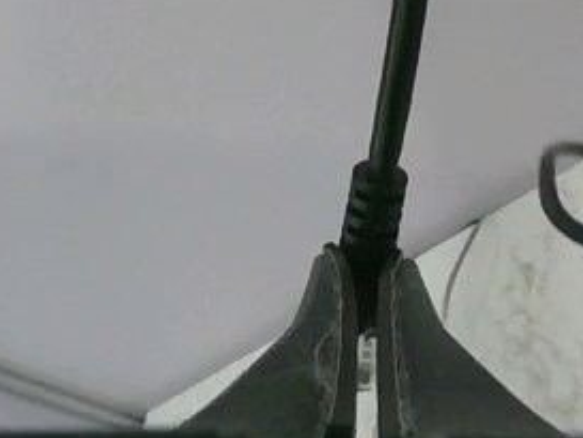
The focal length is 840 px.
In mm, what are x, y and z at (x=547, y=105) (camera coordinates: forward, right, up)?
(669, 212, 93)

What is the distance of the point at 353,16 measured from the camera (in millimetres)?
614

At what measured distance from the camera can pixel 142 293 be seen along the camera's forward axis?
3.117 ft

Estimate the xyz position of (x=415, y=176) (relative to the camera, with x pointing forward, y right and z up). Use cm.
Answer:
(75.7, 11.4, 3.9)

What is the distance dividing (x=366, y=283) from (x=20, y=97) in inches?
25.09

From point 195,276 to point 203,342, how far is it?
145mm

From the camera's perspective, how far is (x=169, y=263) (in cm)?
89.9

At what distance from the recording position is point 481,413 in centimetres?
8.0

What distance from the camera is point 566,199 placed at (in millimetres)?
701

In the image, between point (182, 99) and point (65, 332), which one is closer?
point (182, 99)

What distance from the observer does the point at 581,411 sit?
599 millimetres

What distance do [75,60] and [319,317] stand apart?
1.988ft

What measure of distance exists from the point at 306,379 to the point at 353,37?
563 mm

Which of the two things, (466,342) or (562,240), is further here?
(466,342)

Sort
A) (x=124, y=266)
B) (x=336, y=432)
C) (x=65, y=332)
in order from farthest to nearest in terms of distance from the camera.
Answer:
(x=65, y=332)
(x=124, y=266)
(x=336, y=432)

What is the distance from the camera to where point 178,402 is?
1.126 meters

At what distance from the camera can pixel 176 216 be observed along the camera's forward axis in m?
0.832

